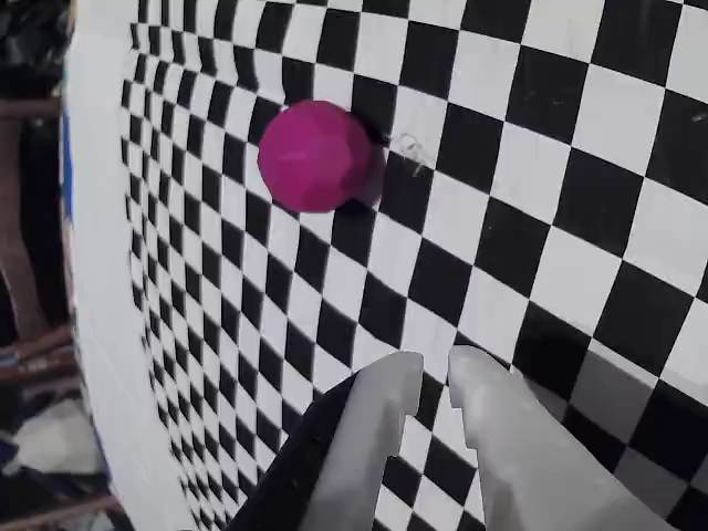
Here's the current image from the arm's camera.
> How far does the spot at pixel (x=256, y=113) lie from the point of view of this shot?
23.2 cm
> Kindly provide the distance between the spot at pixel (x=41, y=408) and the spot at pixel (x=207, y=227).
135.1 cm
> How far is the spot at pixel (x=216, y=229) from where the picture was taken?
27.6 cm
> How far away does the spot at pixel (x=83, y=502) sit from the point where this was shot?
99.1 cm
